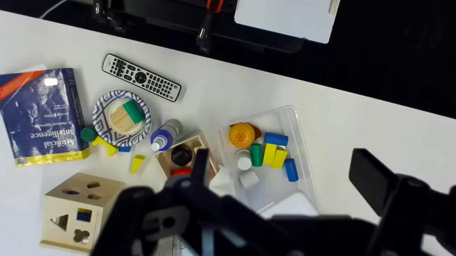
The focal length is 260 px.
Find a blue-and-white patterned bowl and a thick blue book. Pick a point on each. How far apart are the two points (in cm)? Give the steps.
Blue-and-white patterned bowl: at (102, 107), depth ≈ 68.9 cm
Thick blue book: at (41, 113), depth ≈ 66.5 cm
Difference in the image plane ≈ 14.3 cm
Depth difference = 68.9 − 66.5 = 2.4 cm
Straight-line distance = √(difference in the image plane² + depth difference²) = √(14.3² + 2.4²) = 14.5 cm
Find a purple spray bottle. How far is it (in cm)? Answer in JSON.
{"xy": [166, 134], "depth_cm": 60.0}
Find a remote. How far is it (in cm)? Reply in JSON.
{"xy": [141, 78], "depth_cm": 68.2}
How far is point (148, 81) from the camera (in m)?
0.685
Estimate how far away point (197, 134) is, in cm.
70.6
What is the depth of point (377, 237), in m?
0.076
